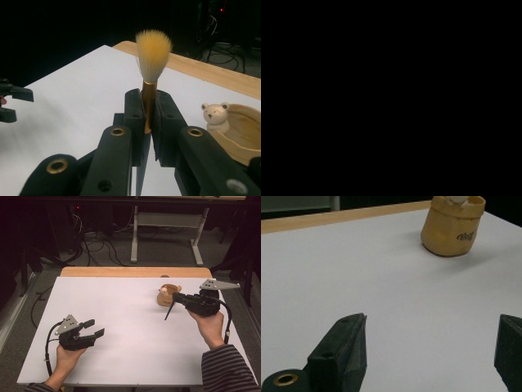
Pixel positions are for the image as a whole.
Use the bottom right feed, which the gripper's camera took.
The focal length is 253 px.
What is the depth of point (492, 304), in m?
0.30
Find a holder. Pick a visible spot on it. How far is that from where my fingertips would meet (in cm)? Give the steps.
Where the fingertips would meet: pixel (429, 336), depth ≈ 11.2 cm
Holder: pixel (453, 226), depth ≈ 34.9 cm
Forward = object depth - fingertip depth = 34.9 - 11.2 = 23.7 cm
Right of the fingertips ≈ 5.6 cm
Down from the fingertips ≈ -13.8 cm
Total distance = √(forward² + right² + down²) = √(23.7² + 5.6² + (-13.8)²) = 28.0 cm
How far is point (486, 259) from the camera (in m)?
0.40
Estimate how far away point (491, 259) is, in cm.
40.2
